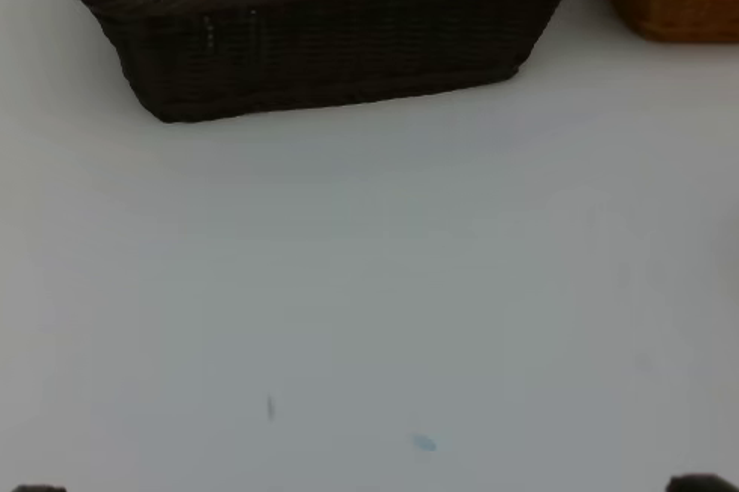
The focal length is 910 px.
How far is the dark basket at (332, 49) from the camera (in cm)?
40.2
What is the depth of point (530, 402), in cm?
34.3
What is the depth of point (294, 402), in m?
0.336
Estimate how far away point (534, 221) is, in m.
0.405
